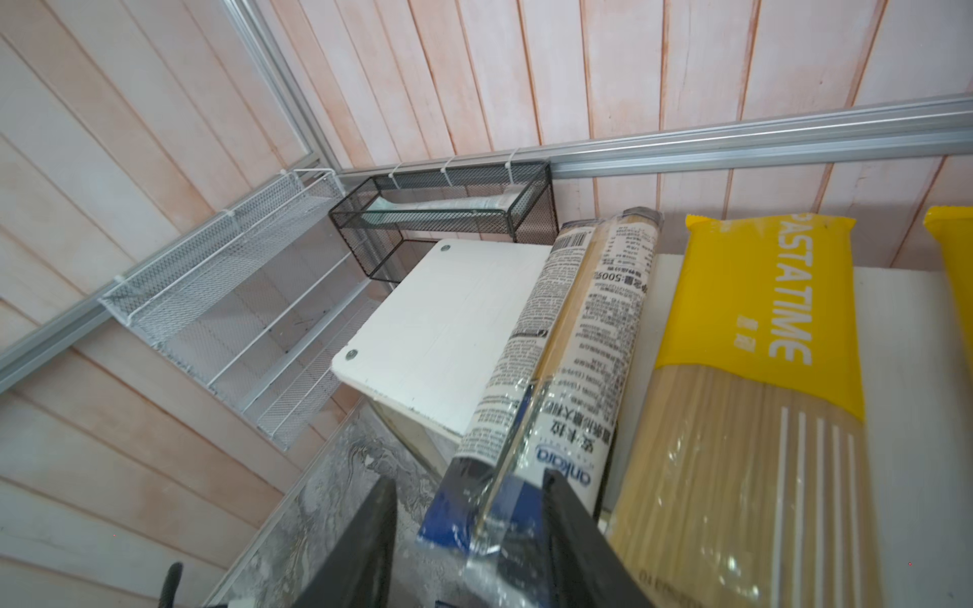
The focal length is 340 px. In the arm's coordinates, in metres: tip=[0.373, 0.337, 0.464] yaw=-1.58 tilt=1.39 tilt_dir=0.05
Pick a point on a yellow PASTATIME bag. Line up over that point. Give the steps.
Yellow PASTATIME bag: pixel (761, 317)
Where the gripper would land: (525, 582)
Offset right in the image ≈ 0.149 m
Offset up in the image ≈ 0.093 m
Image right, in the arm's axes = (cos(yaw), sin(yaw)) = (cos(-1.58), sin(-1.58)) = (-0.009, -1.000)
Image up, in the arm's axes = (-sin(yaw), cos(yaw)) = (1.000, -0.009)
Move = offset right · image right + offset up · image up = 0.149 · (-0.009, -1.000) + 0.093 · (1.000, -0.009) = (0.092, -0.150) m
New position = tip + move = (0.373, 0.337) + (0.092, -0.150) = (0.465, 0.187) m
Distance to move = √(0.092² + (-0.150)²) = 0.176 m
Lined up to begin with (within 0.02 m)? 0.176 ≥ 0.02, so no
